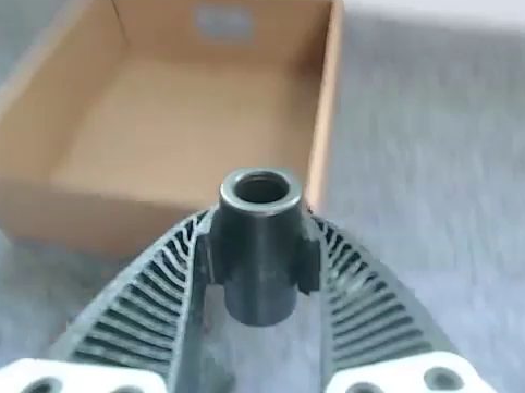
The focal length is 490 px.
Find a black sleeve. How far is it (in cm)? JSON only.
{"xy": [256, 241], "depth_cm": 10.4}
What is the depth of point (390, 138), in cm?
34.5
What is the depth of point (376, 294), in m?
0.093
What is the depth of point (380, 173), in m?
0.323
